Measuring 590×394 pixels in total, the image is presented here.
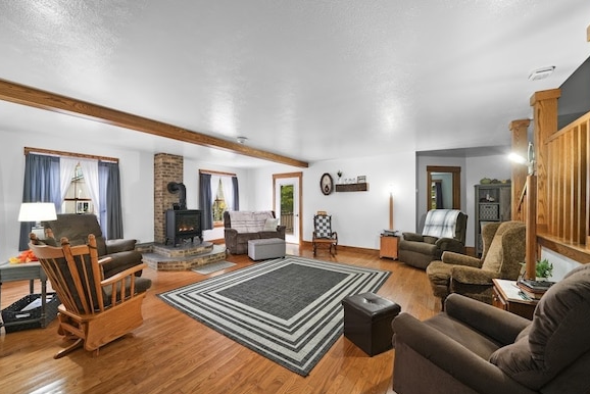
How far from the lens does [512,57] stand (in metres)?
1.92

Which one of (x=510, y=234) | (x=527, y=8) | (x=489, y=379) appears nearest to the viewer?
(x=489, y=379)

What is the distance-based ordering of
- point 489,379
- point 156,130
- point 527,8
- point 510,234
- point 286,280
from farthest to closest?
point 286,280 > point 156,130 > point 510,234 > point 527,8 > point 489,379

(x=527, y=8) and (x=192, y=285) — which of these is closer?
(x=527, y=8)

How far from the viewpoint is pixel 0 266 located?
2336 millimetres

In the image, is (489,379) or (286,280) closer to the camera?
(489,379)

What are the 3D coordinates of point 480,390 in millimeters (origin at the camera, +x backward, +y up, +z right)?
(-1092, -874, 835)

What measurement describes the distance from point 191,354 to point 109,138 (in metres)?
4.17

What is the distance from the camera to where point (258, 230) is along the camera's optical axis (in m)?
6.19

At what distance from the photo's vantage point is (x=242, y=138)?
419 cm

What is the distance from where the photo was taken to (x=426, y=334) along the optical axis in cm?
134

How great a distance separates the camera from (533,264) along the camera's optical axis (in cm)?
209

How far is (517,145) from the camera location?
346 cm

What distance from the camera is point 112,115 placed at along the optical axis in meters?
2.89

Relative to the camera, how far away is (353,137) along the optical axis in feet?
14.1

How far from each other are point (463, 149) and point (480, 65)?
13.4ft

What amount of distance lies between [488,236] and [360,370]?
7.86 feet

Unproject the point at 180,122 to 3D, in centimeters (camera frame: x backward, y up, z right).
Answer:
(-342, 105, -164)

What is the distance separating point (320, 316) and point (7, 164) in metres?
5.50

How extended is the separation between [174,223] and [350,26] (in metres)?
5.17

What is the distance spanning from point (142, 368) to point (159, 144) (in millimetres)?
4146

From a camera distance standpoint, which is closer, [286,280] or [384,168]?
[286,280]

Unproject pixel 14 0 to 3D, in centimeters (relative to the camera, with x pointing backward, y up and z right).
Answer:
(-130, 107, -152)
